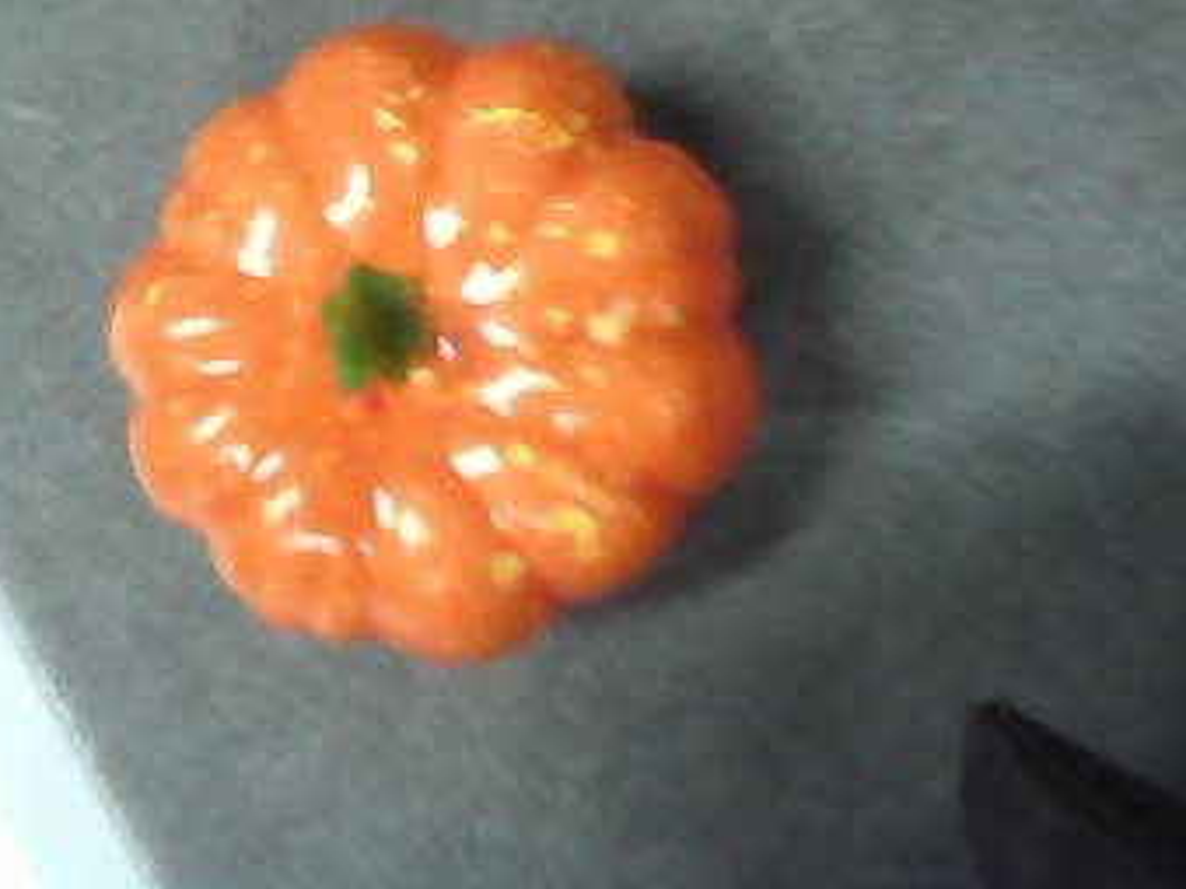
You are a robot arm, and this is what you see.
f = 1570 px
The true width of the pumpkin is 3.1 in.
